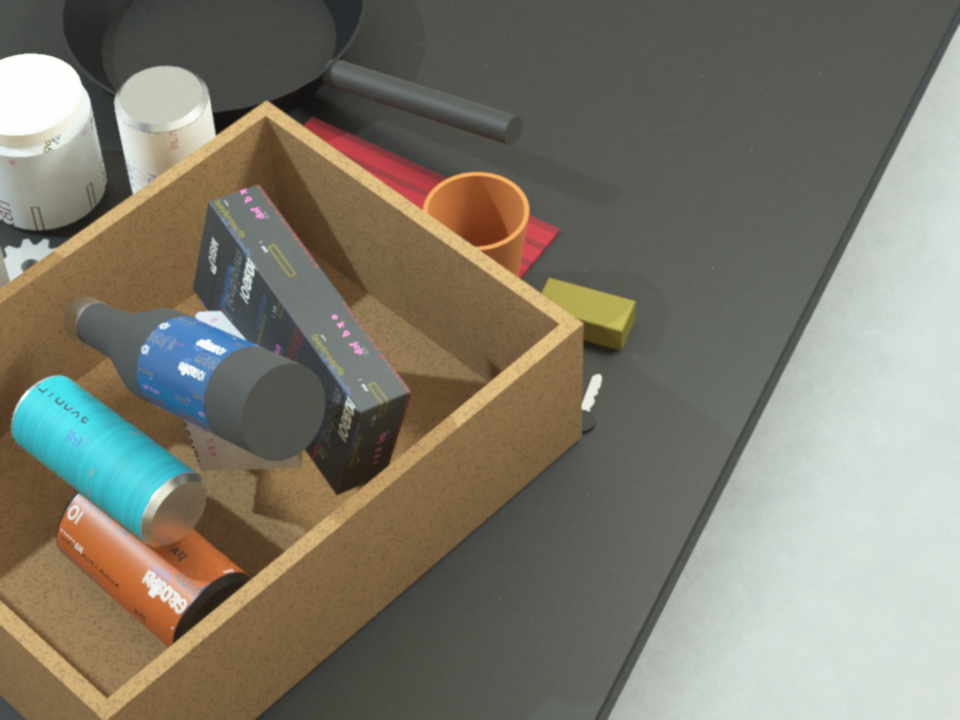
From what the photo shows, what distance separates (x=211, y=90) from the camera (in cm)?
178.6

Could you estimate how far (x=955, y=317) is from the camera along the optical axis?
243.6 centimetres

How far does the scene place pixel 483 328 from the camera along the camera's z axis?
1.55m

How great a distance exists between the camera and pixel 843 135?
68.66 inches

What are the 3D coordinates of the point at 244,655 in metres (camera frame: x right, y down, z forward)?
(-0.141, 0.177, 1.377)

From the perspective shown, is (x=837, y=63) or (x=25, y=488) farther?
(x=837, y=63)

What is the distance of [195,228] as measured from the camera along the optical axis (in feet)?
5.28

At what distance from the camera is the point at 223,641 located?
1.35 m

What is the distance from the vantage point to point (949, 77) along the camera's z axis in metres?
2.67

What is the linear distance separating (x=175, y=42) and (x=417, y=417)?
430 millimetres

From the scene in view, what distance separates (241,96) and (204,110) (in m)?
0.18

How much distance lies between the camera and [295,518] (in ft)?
5.00

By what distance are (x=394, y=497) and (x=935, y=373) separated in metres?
1.11

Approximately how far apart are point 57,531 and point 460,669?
272 millimetres

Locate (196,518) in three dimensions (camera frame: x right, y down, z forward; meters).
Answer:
(-0.176, 0.098, 1.427)

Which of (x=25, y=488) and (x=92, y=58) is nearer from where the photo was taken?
(x=25, y=488)
